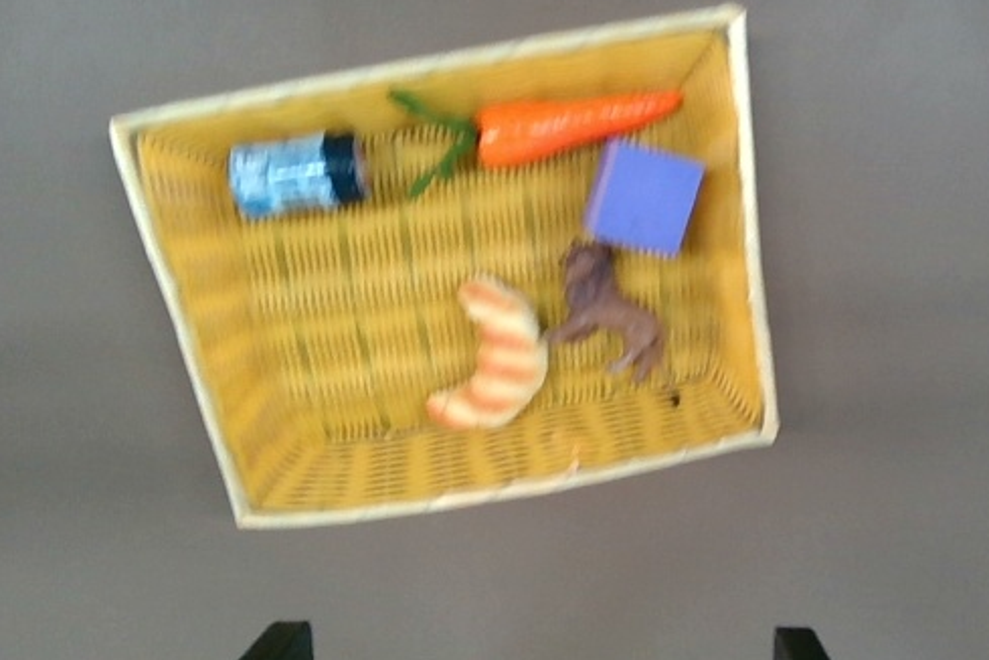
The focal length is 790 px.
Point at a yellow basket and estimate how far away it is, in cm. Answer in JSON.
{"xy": [322, 324], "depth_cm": 57.1}
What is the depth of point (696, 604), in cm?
66.8
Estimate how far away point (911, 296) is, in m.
0.60
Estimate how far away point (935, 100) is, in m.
0.56
